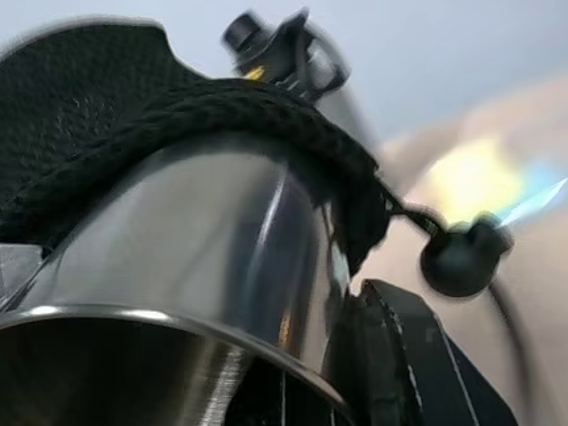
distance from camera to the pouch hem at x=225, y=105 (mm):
91
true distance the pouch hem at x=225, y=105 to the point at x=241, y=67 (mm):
370
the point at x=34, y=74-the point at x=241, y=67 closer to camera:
point at x=34, y=74
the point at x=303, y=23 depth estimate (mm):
426
